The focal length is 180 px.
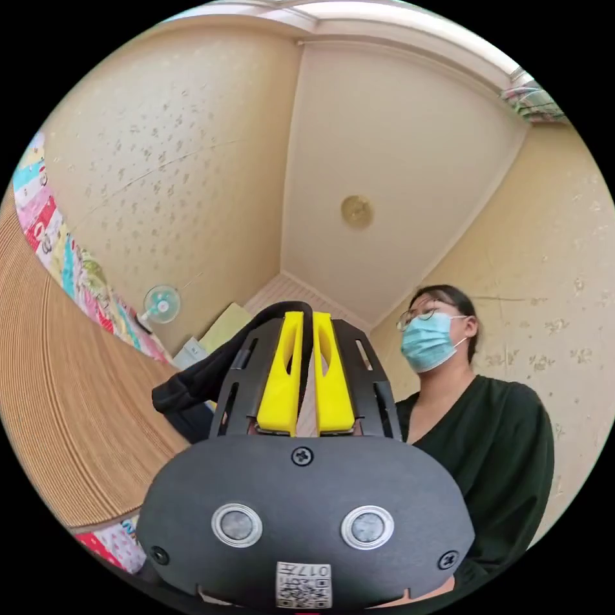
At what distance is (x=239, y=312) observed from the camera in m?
2.798

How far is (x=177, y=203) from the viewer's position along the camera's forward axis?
127.7 centimetres

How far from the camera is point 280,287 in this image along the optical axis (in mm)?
3637

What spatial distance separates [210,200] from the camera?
5.113 ft

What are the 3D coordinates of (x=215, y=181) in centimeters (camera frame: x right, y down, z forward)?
(-93.1, -127.3, 145.7)

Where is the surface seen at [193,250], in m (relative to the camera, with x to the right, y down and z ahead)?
(-1.268, -0.644, 1.751)

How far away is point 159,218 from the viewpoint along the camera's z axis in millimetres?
1200

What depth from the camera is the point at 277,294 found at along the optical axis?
11.605 feet

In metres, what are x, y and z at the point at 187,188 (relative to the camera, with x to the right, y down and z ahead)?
(-1.104, -1.099, 1.261)

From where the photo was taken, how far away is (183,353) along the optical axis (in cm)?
216.5

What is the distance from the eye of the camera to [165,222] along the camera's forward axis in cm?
127.6

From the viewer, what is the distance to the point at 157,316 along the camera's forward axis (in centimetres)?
142.1
